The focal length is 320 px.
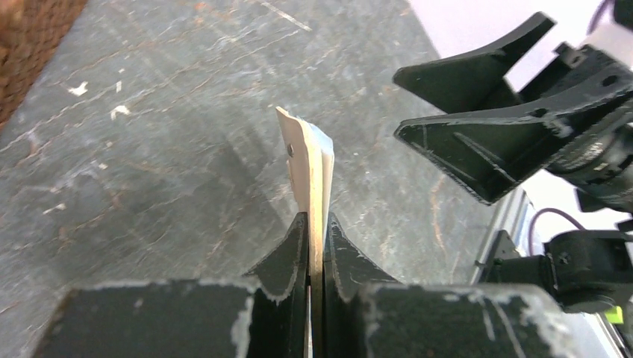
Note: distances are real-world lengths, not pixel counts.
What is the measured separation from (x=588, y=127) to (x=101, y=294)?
21.8 cm

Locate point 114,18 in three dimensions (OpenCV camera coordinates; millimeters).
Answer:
(-148, -116, 228)

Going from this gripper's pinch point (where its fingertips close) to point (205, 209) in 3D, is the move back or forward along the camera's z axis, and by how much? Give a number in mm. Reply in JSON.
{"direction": "forward", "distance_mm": 76}

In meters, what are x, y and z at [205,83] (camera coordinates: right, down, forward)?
(-0.094, -0.078, 0.260)

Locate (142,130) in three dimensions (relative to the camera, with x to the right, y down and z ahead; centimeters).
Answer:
(-12.0, -3.3, 21.5)

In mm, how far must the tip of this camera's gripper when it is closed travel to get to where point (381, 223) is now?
206

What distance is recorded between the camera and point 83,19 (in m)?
0.215

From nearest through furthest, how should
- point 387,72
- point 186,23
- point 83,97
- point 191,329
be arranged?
point 191,329, point 83,97, point 186,23, point 387,72

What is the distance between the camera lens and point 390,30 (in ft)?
1.705

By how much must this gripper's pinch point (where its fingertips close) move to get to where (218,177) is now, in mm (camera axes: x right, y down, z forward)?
(-75, -20, 90)

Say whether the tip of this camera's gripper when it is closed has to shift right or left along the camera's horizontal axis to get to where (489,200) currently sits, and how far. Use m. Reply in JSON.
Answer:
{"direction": "right", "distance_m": 0.112}

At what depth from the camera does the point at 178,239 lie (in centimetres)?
20.7

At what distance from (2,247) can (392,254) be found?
0.296 metres

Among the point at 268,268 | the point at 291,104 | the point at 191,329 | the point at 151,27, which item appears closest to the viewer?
the point at 191,329

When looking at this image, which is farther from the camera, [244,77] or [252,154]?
[244,77]

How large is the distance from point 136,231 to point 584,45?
1.048ft

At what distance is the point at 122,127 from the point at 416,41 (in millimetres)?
522

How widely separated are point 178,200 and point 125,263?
0.164 feet

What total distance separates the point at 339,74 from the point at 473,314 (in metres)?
0.380

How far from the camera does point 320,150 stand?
0.110m

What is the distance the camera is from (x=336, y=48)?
39.9cm

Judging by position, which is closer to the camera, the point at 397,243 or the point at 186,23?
the point at 186,23

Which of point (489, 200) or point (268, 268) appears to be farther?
point (489, 200)

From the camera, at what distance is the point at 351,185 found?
0.333 metres

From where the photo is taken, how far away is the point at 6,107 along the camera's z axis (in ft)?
0.520

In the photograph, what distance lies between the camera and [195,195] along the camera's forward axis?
22.4 centimetres

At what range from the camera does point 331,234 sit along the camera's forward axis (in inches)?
4.41
